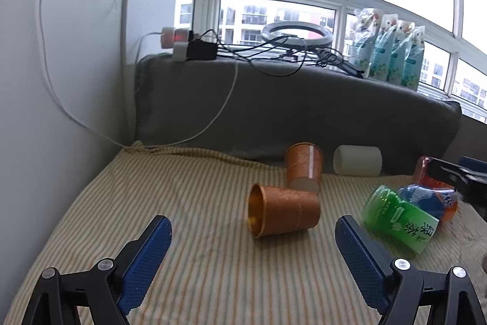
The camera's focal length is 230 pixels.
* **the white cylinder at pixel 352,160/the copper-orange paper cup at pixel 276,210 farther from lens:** the white cylinder
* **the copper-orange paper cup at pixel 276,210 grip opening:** 5.7 cm
